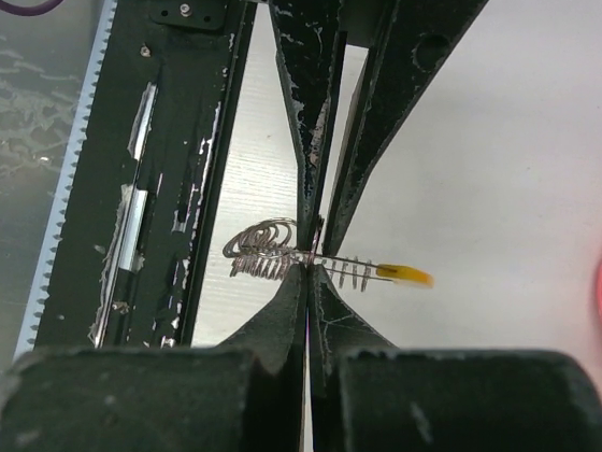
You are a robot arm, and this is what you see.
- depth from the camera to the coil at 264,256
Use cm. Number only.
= 17.2
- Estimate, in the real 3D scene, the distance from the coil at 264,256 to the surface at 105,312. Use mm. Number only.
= 238
